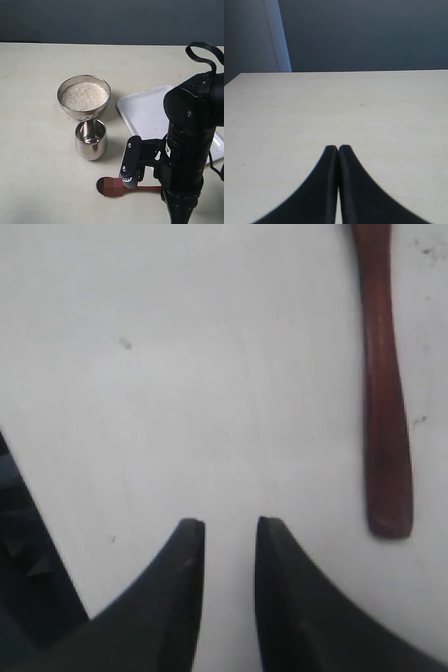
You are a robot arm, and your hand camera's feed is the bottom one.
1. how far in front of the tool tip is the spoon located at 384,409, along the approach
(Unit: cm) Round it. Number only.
3
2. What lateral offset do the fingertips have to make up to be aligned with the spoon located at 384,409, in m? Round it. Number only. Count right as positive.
+0.05
